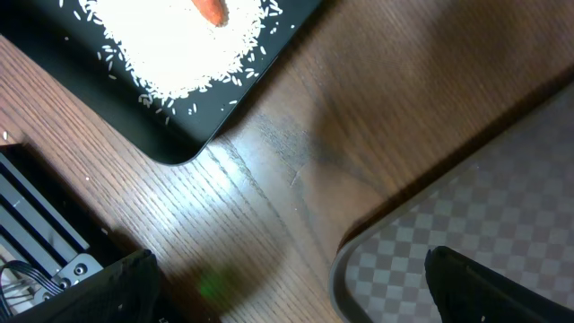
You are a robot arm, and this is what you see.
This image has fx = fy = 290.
Vertically, in the tool's frame, how far is it from the tool tip's line to the black tray at [60, 40]? Tell me briefly. Target offset 59 millimetres up.
Is the black tray at [60, 40] left or right of the robot hand? Tell me briefly. Left!
How far forward along the tool axis does the black tray at [60, 40] sit relative to the gripper's fingertips? Tell me briefly. 166 millimetres in the pointing direction.
For alignment with the carrot at [212, 14], how much vertical motion in the tool frame does the gripper need? Answer in a sentence. Go 75 millimetres up.
How far does the hand need to go straight ahead to be even with the carrot at [212, 14]? Tell me briefly. About 151 millimetres, forward only.
Where does the carrot at [212, 14] sit, left or right, with respect to the gripper? Answer in a sentence. For the carrot at [212, 14], it's left.
